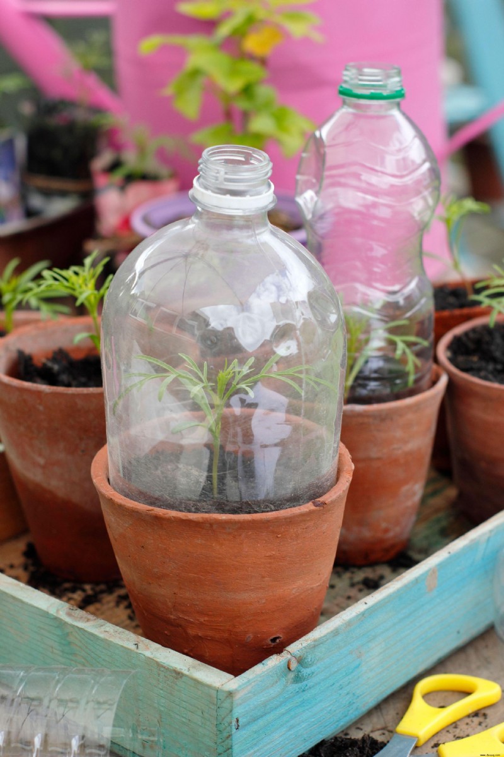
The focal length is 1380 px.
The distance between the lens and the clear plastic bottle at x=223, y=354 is 0.64 meters.
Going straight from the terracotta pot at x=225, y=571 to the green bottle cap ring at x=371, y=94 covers 0.27 meters.
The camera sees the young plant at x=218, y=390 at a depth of 0.62 meters.
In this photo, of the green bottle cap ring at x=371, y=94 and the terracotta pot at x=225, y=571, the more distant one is the green bottle cap ring.
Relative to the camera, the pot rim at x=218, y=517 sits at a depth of 0.60 meters.
